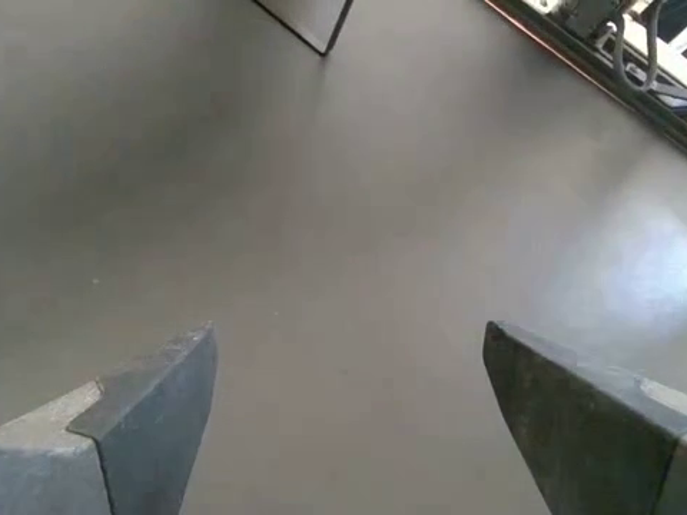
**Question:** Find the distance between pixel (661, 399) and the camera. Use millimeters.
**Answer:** ~69 mm

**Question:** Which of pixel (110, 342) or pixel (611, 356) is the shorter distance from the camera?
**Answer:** pixel (110, 342)

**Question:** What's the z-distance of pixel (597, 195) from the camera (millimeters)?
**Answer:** ~418 mm

